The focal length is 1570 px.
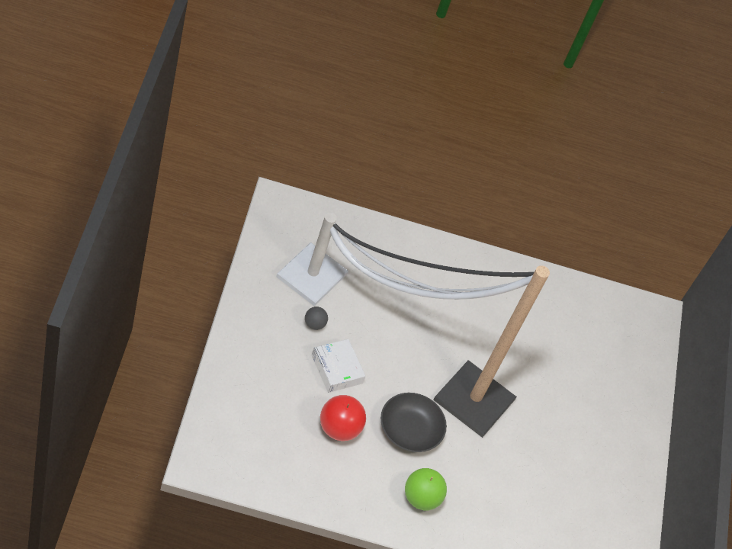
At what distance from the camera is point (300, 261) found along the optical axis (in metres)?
2.927

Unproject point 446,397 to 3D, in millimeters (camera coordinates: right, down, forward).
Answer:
(145, 222, 2824)

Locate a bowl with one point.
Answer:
(413, 422)

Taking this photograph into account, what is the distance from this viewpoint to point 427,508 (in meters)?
2.671

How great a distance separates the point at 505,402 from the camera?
284.5 cm

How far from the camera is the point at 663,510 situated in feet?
9.191

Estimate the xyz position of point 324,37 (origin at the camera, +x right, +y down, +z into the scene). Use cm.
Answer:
(-11.2, -63.7, 422.0)

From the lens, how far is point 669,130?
4296 mm

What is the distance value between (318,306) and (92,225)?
1.879ft

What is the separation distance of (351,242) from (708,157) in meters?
1.787

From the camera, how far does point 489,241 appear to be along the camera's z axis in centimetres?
394.4

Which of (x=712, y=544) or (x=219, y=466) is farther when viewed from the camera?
(x=219, y=466)

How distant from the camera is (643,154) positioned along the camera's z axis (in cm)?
422.6

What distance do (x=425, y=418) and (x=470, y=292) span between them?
275 millimetres

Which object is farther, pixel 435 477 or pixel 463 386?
pixel 463 386

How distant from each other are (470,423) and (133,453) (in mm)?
921

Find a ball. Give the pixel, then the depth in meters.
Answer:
(316,318), 2.833 meters

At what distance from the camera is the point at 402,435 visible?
2.774 m

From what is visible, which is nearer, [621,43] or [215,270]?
[215,270]
